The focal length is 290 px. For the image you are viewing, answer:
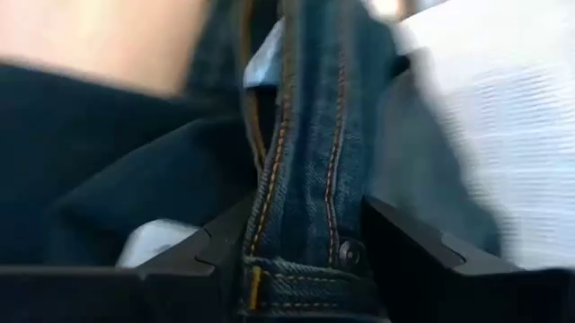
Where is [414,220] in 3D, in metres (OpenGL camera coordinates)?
(0.035, -0.016, -0.081)

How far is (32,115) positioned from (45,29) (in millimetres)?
39

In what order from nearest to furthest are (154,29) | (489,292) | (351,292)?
(489,292) → (351,292) → (154,29)

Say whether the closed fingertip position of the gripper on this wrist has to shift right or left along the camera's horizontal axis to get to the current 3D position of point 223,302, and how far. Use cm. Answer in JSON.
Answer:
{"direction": "left", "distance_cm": 2.4}

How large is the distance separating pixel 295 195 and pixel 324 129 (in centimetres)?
2.4

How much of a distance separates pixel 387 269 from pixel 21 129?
138 mm

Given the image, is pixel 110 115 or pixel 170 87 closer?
pixel 110 115

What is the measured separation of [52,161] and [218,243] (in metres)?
0.089

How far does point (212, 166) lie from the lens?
0.128 meters

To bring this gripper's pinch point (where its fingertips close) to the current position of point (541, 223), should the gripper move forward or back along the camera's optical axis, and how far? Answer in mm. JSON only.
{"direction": "forward", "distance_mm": 73}

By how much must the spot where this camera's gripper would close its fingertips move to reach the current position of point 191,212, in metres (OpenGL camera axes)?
(-0.050, -0.002, -0.011)

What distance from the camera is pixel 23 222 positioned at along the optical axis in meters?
0.102

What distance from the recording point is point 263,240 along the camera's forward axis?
7.8 cm

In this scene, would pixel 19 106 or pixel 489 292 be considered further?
pixel 19 106

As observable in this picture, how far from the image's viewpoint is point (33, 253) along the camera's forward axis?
0.331ft

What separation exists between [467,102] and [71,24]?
24.8 cm

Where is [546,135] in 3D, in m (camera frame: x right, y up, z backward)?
(0.170, 0.018, -0.190)

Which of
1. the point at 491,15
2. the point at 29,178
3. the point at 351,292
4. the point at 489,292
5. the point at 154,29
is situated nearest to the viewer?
the point at 489,292

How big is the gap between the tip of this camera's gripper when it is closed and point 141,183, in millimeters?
70

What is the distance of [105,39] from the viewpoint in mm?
139

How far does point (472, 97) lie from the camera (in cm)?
21.7

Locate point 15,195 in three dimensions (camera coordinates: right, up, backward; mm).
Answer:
(-97, -12, -103)

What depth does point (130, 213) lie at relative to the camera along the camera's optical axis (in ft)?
0.368

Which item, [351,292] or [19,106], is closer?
[351,292]

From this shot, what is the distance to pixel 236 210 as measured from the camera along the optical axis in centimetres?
8.6

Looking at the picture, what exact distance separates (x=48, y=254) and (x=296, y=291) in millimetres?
90

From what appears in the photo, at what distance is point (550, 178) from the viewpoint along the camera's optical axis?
0.607 feet
